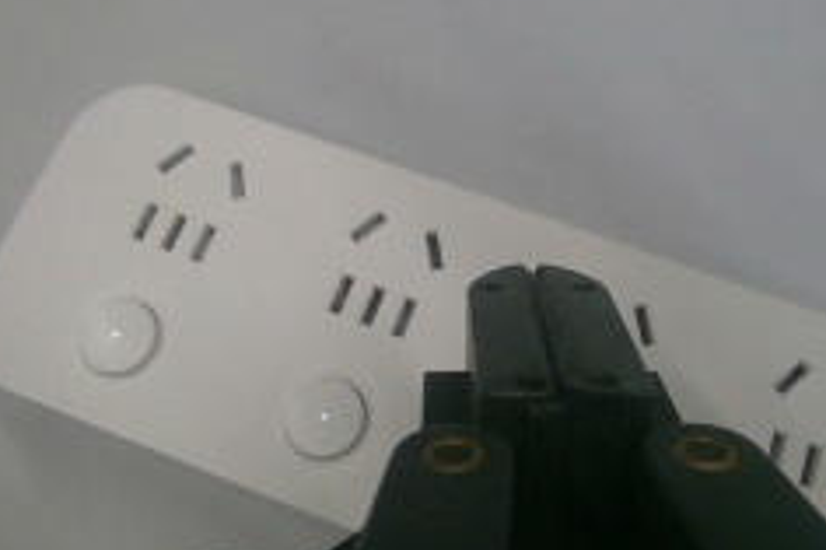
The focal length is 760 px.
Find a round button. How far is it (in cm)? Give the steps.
Location: (120, 324)
Endpoints: (82, 338), (159, 338)
Apparent size = 159 - 82 = 77 px
True size ≈ 1.5 cm
Depth = focal length · true size / apparent size = 760 · 1.5 / 77 = 14.8 cm
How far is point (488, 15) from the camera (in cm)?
19.9
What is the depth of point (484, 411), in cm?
7.6
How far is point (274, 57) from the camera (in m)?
0.197
